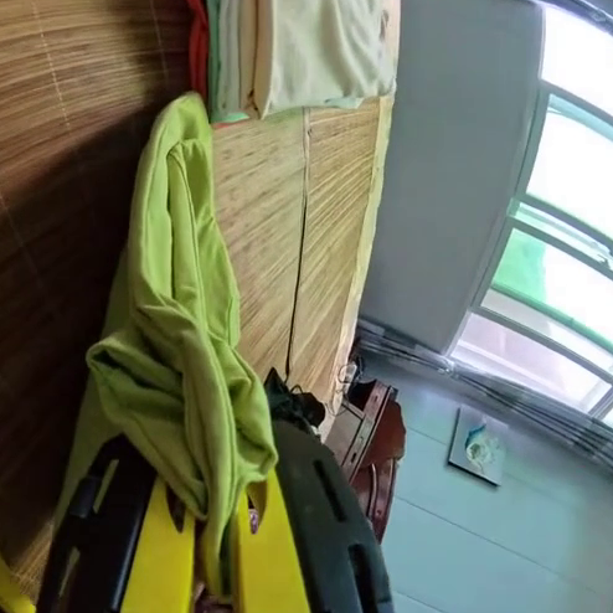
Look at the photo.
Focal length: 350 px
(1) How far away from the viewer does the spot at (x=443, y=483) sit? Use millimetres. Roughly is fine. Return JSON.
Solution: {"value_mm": 2318}
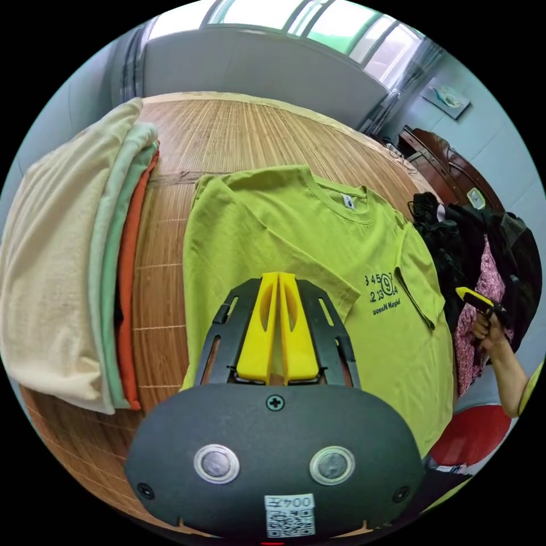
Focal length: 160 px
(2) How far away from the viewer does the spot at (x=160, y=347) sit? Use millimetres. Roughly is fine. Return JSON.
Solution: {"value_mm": 132}
